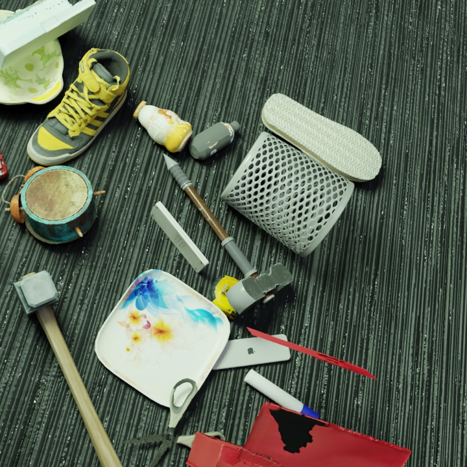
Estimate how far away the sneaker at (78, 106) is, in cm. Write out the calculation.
Edge pixels: (119, 53), (44, 165)
True size across the view ≈ 23.4 cm
Apparent size = √((119 - 44)² + (165 - 53)²) = 135 px
Focal length ≈ 600 px
Depth = focal length · true size / apparent size = 600 · 23.4 / 135 = 104.0 cm
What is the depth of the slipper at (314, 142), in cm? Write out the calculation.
Edge pixels: (265, 101), (378, 172)
True size across the view ≈ 26.3 cm
Apparent size = √((378 - 265)² + (172 - 101)²) = 133 px
Depth = focal length · true size / apparent size = 600 · 26.3 / 133 = 118.6 cm
